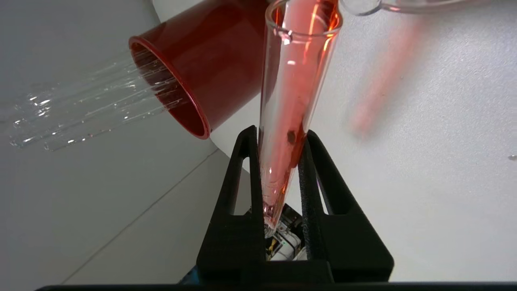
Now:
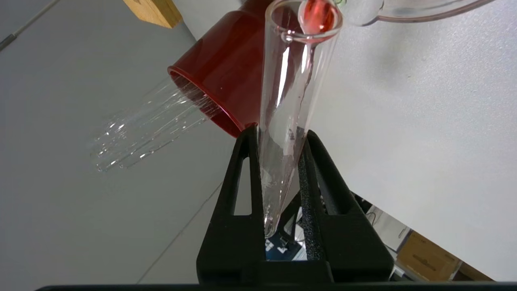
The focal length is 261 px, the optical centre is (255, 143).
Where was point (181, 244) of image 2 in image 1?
[109, 259]
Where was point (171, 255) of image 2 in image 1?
[94, 271]
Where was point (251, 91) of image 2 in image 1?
[224, 85]
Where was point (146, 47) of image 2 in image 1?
[106, 27]
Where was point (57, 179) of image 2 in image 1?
out of view
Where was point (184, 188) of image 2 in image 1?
[124, 193]
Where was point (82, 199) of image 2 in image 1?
out of view
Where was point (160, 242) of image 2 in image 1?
[84, 255]
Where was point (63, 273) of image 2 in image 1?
out of view
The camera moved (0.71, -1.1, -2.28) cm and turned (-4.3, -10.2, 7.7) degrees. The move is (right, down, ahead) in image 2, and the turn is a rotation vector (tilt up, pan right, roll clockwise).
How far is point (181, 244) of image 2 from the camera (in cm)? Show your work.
Same point in image 1: (109, 259)
Lens distortion: small
With the camera's turn undone = (109, 259) rotated by (4.3, 10.2, -7.7) degrees = (182, 243)
Parallax in x = 182 - 181 = 1 px, too small to triangulate
Depth by eye ≈ 59.1 cm
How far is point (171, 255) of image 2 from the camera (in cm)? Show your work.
Same point in image 1: (94, 271)
Lens distortion: small
With the camera's turn undone = (94, 271) rotated by (4.3, 10.2, -7.7) degrees = (171, 254)
Parallax in y = 254 - 255 = -1 px, too small to triangulate
Depth by eye ≈ 58.3 cm
